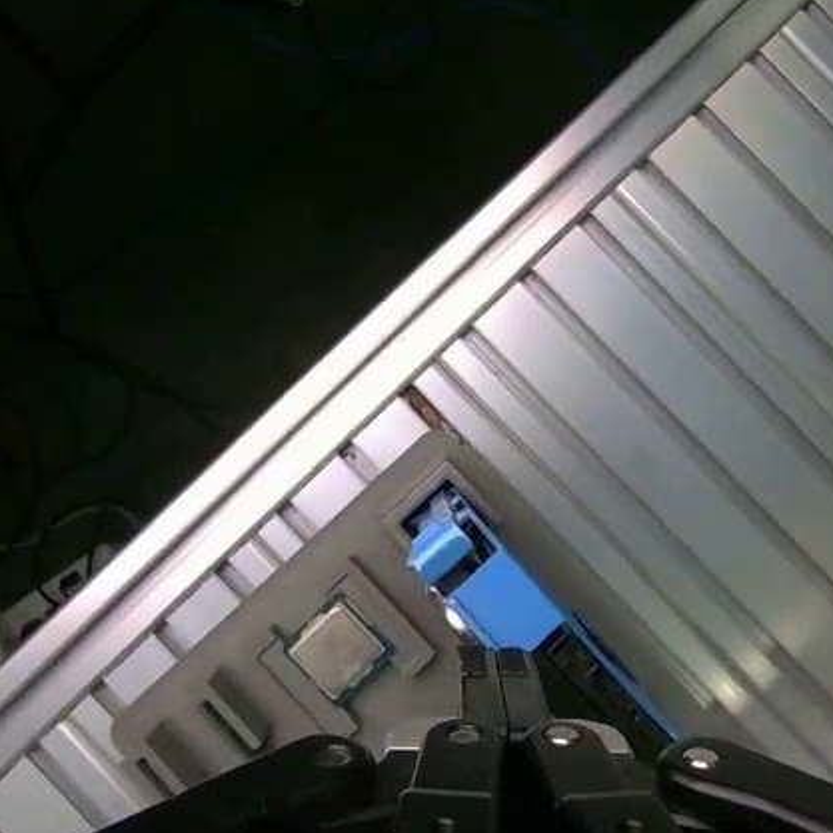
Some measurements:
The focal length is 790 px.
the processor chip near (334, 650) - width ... 3.4cm
